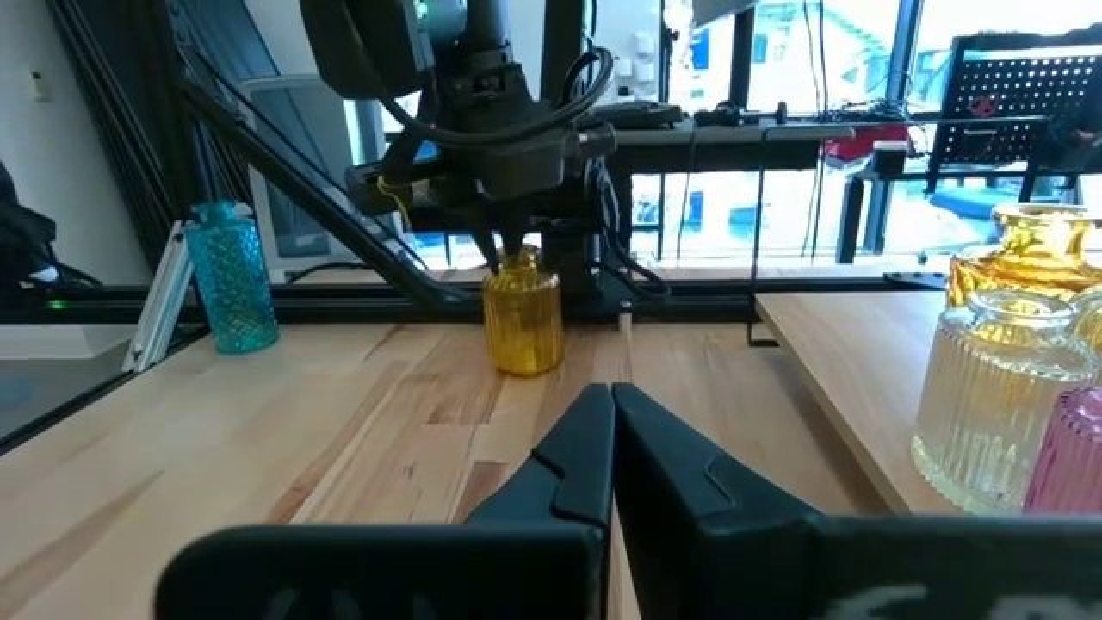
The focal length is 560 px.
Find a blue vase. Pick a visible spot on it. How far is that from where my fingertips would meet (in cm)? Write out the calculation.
Where the fingertips would meet: at (615, 404), depth ≈ 10.9 cm
Blue vase: at (224, 240), depth ≈ 48.6 cm
Forward = object depth - fingertip depth = 48.6 - 10.9 = 37.7 cm
Right of the fingertips ≈ -30.6 cm
Down from the fingertips ≈ -8.0 cm
Distance = √(forward² + right² + down²) = √(37.7² + (-30.6)² + (-8.0)²) = 49.2 cm
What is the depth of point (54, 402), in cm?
43.0
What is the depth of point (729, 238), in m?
3.452
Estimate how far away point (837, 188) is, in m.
2.512
